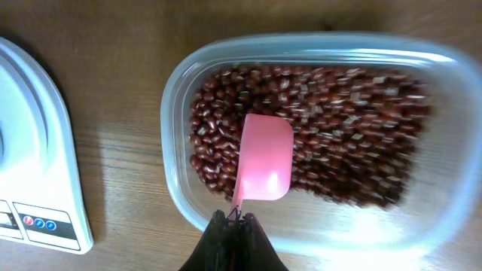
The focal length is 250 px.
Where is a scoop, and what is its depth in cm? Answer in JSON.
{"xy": [263, 178], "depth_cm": 11.4}
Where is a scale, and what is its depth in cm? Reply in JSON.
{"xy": [44, 221], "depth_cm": 25.5}
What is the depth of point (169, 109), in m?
0.135
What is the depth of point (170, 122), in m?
0.137
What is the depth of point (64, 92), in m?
0.230
